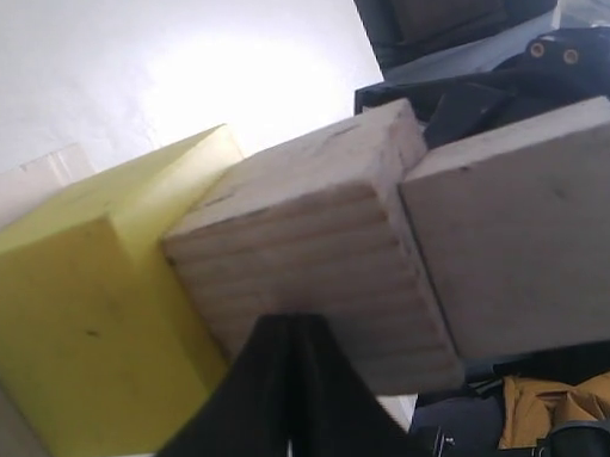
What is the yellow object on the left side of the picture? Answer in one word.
Block
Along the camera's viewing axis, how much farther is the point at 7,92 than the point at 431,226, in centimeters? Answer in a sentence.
Behind the point at 431,226, at a greater camera distance, sits the point at 7,92, by 16.1 centimeters.
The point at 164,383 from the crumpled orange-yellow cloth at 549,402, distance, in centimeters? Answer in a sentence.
The point at 164,383 and the crumpled orange-yellow cloth at 549,402 sit about 145.0 centimeters from each other.
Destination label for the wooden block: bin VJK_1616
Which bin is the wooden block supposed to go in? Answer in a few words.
Bin VJK_1616
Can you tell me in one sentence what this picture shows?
A close-up, tilted view of a yellow block and pale wooden blocks side by side, with a dark gripper at the bottom edge and dark items and an orange-yellow cloth-like item in the background.
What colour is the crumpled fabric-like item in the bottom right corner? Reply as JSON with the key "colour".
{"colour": "orange-yellow"}
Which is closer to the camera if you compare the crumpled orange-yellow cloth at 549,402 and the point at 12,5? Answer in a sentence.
Of the crumpled orange-yellow cloth at 549,402 and the point at 12,5, the one in front from the camera's view is the point at 12,5.
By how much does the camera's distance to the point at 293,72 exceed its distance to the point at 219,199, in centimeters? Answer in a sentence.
Relative to the point at 219,199, the point at 293,72 is further back by 44.7 centimeters.
